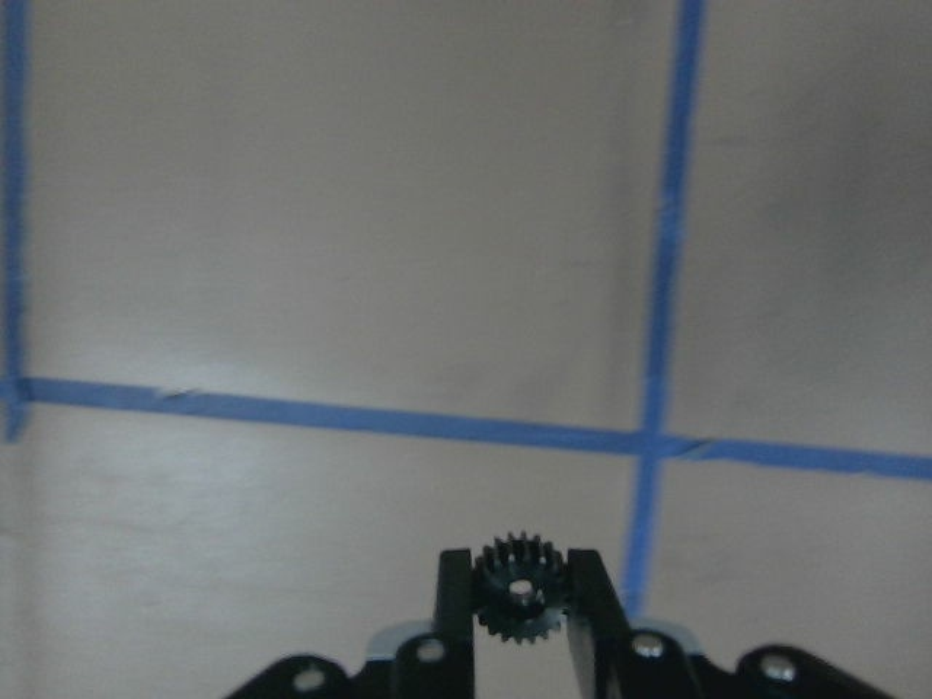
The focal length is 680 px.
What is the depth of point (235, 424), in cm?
26.3
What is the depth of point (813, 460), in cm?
27.0
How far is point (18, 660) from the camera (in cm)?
27.5
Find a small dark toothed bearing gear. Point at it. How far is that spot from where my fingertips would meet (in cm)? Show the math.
Where the fingertips would meet: pixel (518, 593), depth ≈ 16.0 cm
Small dark toothed bearing gear: pixel (519, 575), depth ≈ 14.2 cm
Ahead = object depth - fingertip depth = 14.2 - 16.0 = -1.8 cm
Right of the fingertips ≈ -0.1 cm
Down from the fingertips ≈ -1.0 cm
Straight-line distance = √(ahead² + right² + down²) = √((-1.8)² + (-0.1)² + (-1.0)²) = 2.1 cm
